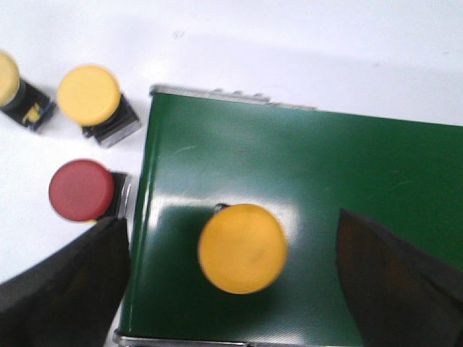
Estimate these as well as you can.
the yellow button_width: 0.04 m
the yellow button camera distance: 0.16 m
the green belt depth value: 0.24 m
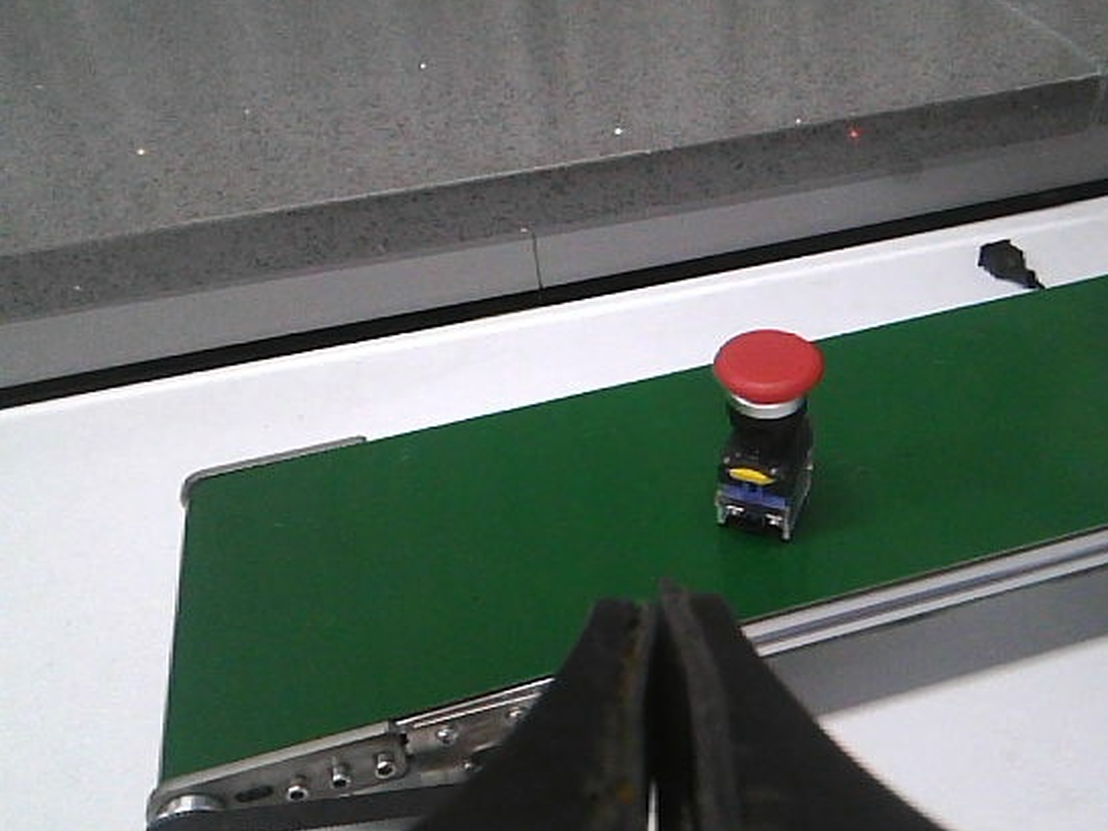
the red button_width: 0.04 m
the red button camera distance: 0.33 m
